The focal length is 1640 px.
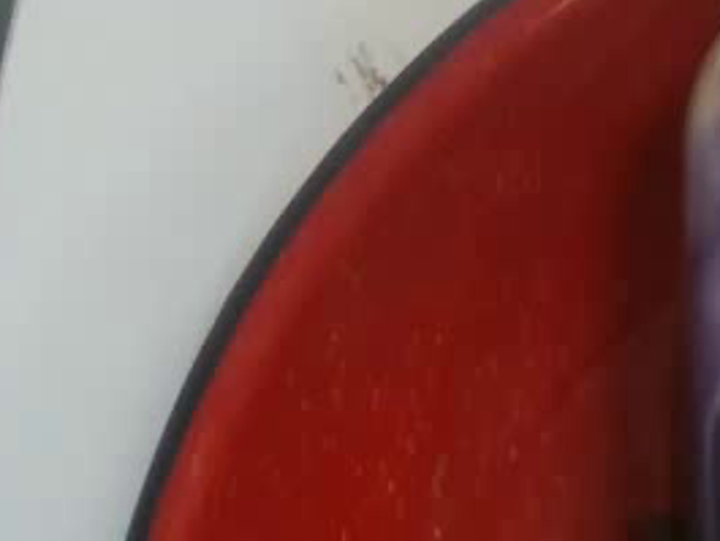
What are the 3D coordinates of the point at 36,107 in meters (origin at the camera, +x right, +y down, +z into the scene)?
(-0.051, -0.026, 0.270)

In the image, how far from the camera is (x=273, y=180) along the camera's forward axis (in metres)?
0.258

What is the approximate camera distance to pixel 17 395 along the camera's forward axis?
0.852ft

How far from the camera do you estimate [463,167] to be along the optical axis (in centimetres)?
21.7

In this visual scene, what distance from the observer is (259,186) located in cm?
25.8

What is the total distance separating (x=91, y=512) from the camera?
0.828 feet

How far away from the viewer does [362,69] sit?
25.9 centimetres

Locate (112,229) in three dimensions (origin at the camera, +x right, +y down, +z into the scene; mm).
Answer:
(-39, -6, 262)

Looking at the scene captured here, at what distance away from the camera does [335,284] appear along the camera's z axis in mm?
216

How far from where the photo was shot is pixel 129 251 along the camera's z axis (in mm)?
261

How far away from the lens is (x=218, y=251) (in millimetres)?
257
